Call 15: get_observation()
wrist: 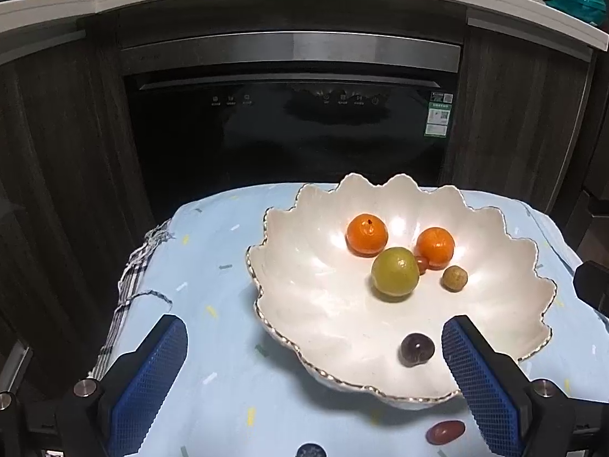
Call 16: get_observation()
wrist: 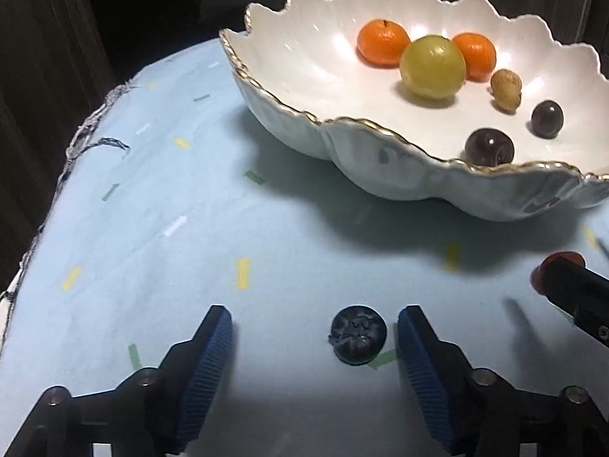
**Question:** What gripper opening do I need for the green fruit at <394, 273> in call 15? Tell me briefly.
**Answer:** Around 47 mm, I'd say.

